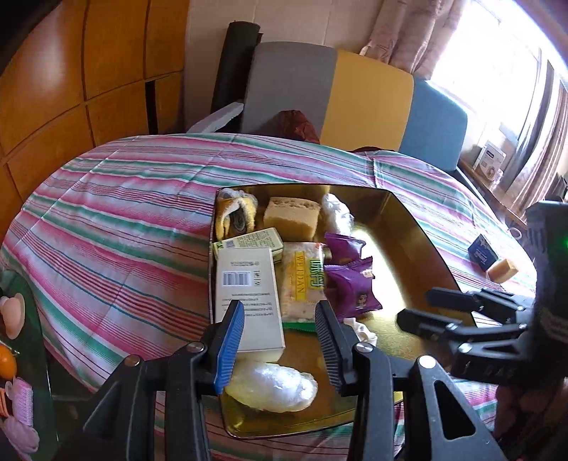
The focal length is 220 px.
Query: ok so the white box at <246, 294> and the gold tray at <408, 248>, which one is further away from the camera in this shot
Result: The gold tray sits farther back.
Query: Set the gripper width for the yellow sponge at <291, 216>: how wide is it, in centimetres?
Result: Close to 6.6 cm.
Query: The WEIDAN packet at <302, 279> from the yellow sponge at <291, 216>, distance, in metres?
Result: Looks like 0.082 m.
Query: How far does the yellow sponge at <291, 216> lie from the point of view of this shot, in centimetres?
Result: Its depth is about 25.8 cm.
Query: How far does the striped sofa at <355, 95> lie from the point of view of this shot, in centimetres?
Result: The camera is 74.8 cm from the striped sofa at <355, 95>.
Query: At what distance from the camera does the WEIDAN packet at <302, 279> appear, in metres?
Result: Maybe 0.215 m.
